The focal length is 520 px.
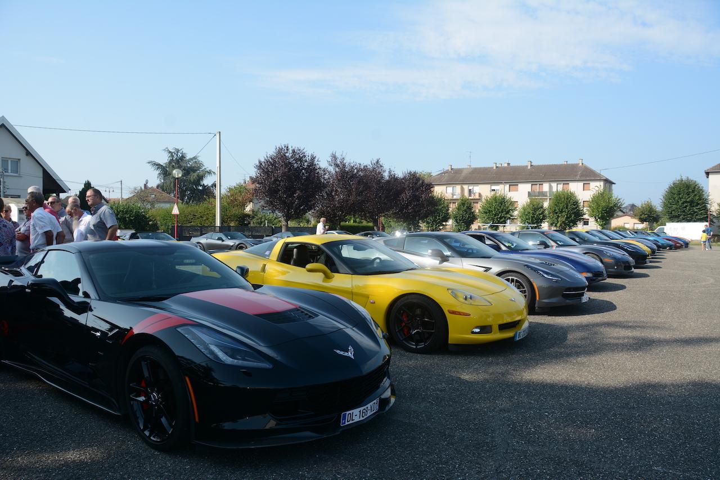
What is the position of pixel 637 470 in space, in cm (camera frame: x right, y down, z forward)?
(154, 128, 291)

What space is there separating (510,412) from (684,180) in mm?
69819

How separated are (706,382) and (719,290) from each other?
841 cm

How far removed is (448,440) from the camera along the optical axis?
3295 millimetres

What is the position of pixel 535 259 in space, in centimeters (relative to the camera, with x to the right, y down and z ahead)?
(293, 32, 875)

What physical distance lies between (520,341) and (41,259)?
5027 millimetres

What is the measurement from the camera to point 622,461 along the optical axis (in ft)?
9.94

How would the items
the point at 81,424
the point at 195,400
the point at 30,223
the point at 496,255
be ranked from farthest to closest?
the point at 496,255 → the point at 30,223 → the point at 81,424 → the point at 195,400

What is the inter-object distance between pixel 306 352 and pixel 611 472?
1.83 m

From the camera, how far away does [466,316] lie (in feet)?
17.4

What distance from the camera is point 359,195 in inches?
1662

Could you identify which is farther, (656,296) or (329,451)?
(656,296)

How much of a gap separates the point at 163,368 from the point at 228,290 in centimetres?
104

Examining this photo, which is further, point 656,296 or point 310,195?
point 310,195

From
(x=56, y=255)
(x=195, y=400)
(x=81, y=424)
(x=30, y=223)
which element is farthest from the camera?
(x=30, y=223)

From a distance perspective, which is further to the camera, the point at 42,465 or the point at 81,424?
the point at 81,424

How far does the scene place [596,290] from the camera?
37.5 feet

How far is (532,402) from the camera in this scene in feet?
13.3

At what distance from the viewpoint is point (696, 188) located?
6138cm

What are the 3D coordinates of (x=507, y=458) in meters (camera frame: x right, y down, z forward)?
(0.86, 1.27, 3.05)

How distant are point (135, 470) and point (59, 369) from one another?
1.40 m

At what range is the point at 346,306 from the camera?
406cm

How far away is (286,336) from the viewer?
10.5 feet
